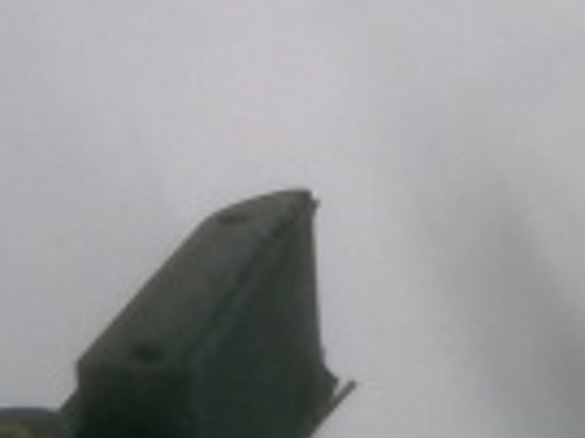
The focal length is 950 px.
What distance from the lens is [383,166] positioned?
0.170 metres

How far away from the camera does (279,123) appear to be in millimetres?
174

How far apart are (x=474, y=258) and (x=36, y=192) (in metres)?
0.077

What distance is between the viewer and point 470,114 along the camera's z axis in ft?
0.558

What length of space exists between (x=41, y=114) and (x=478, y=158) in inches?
3.06

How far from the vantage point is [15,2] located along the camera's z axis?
18.5cm

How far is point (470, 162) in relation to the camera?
0.552 ft

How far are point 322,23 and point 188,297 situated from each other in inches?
4.18

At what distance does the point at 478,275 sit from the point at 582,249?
19 millimetres

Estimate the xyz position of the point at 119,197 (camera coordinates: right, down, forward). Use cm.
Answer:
(-2.9, -0.4, 17.5)

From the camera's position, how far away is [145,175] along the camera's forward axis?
6.90 inches

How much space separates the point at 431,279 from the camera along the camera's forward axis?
165 mm

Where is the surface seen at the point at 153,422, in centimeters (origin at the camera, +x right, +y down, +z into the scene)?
(-0.9, 1.5, 7.2)

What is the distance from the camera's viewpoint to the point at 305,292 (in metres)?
0.099

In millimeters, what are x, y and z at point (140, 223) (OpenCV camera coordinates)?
(-25, 1, 174)

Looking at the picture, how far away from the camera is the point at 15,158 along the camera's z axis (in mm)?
179
